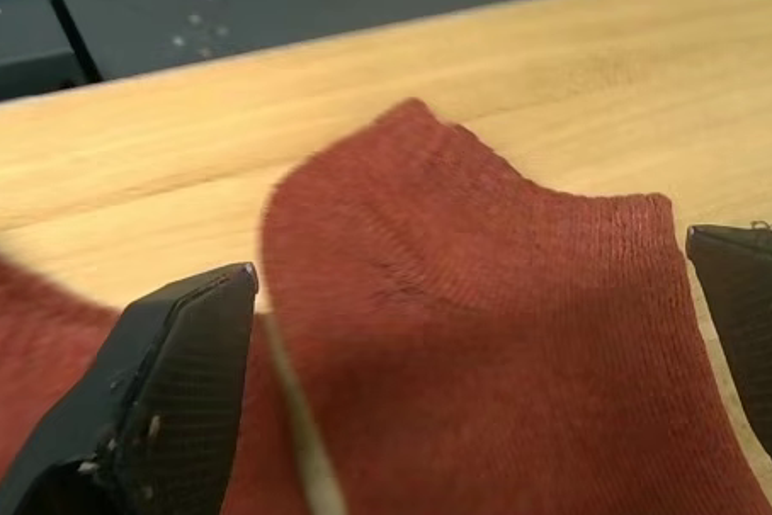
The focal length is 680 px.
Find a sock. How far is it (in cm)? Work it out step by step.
Position in the image: (500, 364)
Endpoints: (314, 414), (687, 285)
Apparent size = sqrt((687 - 314)^2 + (414 - 285)^2) = 395 px
Real size ≈ 8.2 cm
Distance from the camera = focal length * real size / apparent size = 680 * 8.2 / 395 = 14.1 cm
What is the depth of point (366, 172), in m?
0.15
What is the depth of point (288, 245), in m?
0.14
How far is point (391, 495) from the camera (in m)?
0.12
